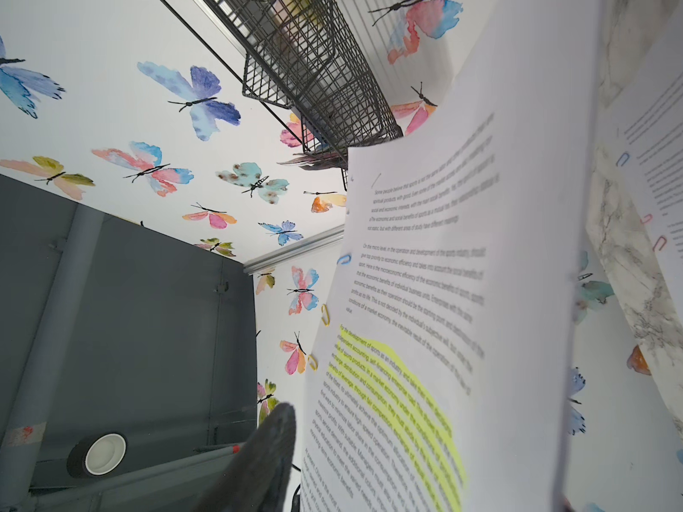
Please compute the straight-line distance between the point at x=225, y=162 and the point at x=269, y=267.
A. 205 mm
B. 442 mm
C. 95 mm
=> B
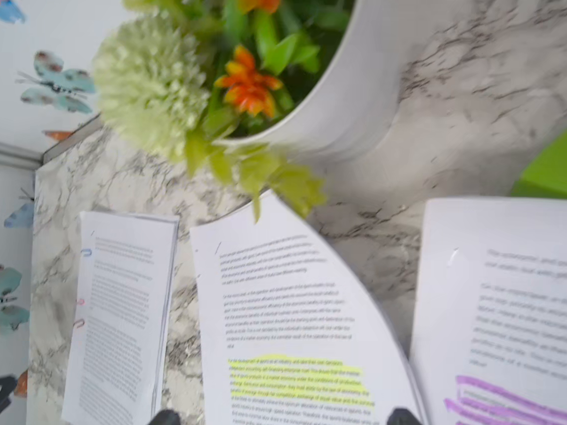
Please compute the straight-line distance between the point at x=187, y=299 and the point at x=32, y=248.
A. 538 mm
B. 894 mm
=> A
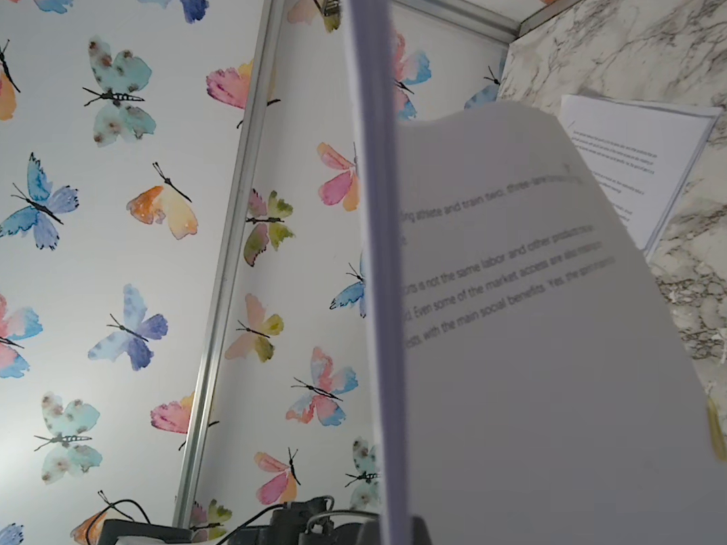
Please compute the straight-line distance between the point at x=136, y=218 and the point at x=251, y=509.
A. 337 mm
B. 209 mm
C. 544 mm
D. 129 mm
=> C
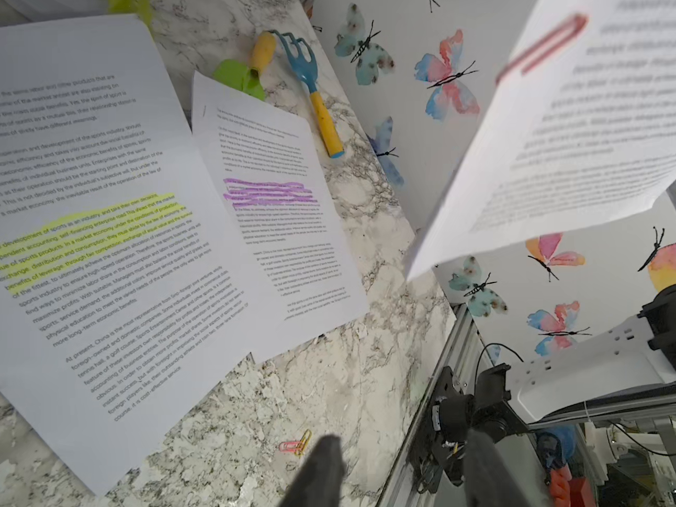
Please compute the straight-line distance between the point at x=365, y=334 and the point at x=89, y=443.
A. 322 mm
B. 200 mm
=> A
